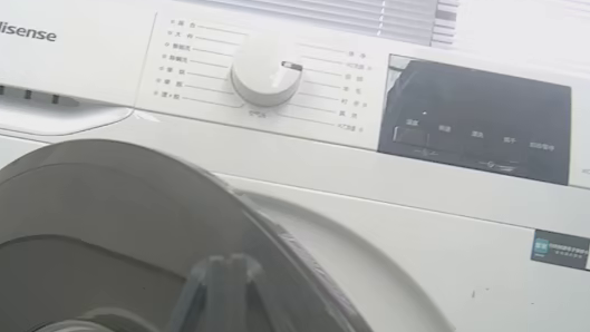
> What's the length of the vector from the point at (338, 183) to the point at (334, 130) in centimetres? Reply in plain English.
Straight-line distance, the point at (338, 183) to the point at (334, 130): 4.1 centimeters.
> Estimate the real-world distance between the point at (185, 80) and the point at (489, 148). In centimetres, please. Use a full sentence.
Measured in 3D, the distance from the point at (185, 80) to the point at (489, 148) is 24.0 centimeters.
> How far from the camera would you say the point at (185, 80) is in centimetres? Use a full sentence.
The distance from the camera to the point at (185, 80) is 42.3 centimeters.
> In this picture, how far from the camera is the point at (422, 252) in centimetres? Use a full sentence.
The point at (422, 252) lies at roughly 42.9 centimeters from the camera.
> Can you tell how far the point at (334, 130) is from the camera in centimetres? Use a full sentence.
The point at (334, 130) has a depth from the camera of 43.2 centimeters.
> the point at (338, 183) further than 89 centimeters from cam
nope
> what is distance of the point at (489, 148) to the camera
In centimetres, please. Use a full sentence.
The distance between the lens and the point at (489, 148) is 44.6 centimeters.
> 20 centimeters: is the point at (311, 124) farther than that from the camera?
yep
